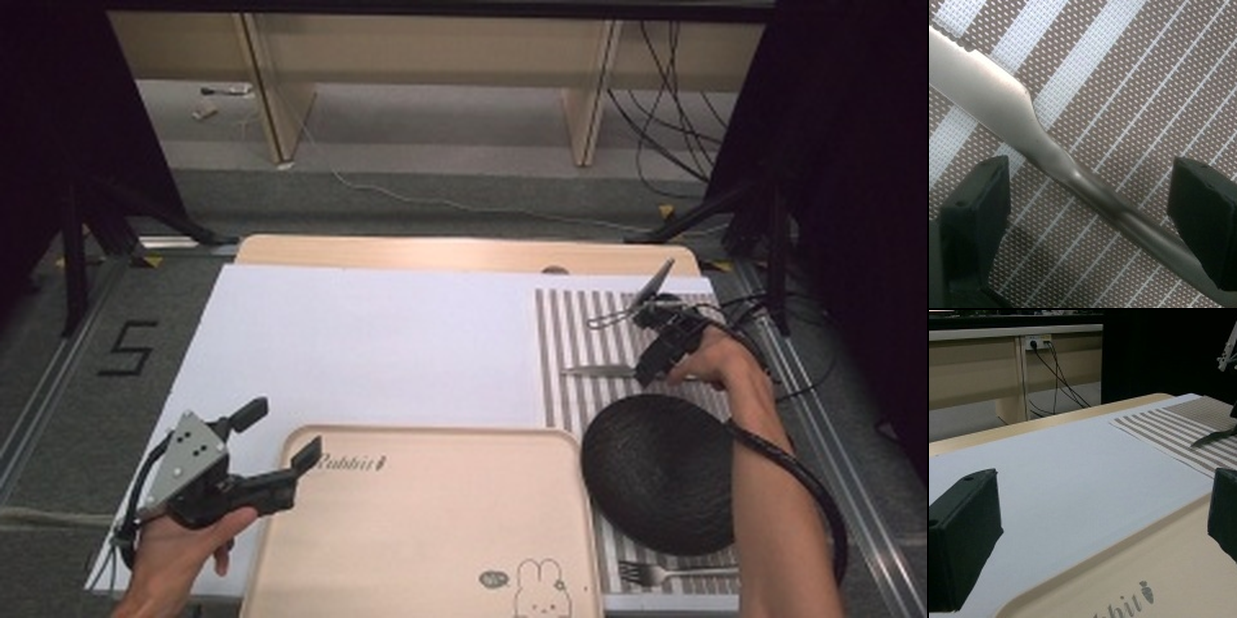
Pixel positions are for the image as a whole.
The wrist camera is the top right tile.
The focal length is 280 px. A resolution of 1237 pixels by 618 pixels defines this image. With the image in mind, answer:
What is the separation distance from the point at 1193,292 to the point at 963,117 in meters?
0.13

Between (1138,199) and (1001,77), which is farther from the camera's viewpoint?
(1138,199)

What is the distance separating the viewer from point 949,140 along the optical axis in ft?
0.35

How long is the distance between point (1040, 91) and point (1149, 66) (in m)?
0.04

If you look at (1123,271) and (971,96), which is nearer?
(971,96)

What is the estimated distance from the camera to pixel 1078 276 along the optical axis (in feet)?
0.41

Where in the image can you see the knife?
(984,83)

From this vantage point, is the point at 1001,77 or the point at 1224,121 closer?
the point at 1001,77

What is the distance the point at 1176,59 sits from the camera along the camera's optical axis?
0.382 ft

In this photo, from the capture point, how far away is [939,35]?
3.88 inches

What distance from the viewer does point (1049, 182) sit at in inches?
4.55

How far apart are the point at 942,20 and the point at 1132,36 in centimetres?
7.1

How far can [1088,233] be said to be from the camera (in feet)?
0.40

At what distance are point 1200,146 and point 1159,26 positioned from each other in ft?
0.17

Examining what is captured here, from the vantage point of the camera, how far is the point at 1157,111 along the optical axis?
0.12m

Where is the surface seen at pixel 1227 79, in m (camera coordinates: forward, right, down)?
(0.122, 0.060, -0.031)

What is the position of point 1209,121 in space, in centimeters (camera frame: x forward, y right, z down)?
(12.4, 5.3, -1.4)

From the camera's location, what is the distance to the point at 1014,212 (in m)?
0.12
